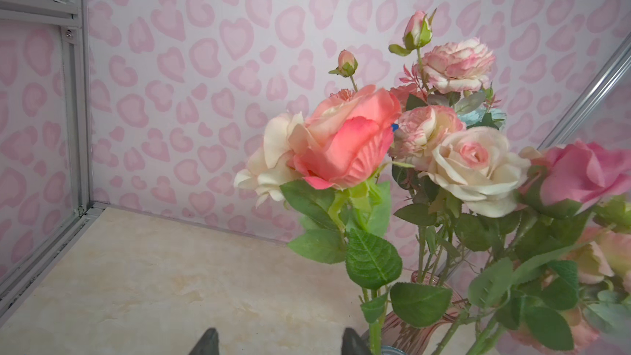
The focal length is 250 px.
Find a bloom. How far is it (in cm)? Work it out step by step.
Position in the image: (473, 167)
Opposite edges: (459, 198), (505, 137)
Apparent size = sqrt((505 - 459)**2 + (198 - 137)**2) = 76 px
Physical size ~ 6.8 cm
Depth = focal length * physical size / apparent size = 250 * 6.8 / 76 = 22.4 cm
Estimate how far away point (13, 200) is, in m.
0.447
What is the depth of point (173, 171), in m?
0.651
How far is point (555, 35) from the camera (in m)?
0.575
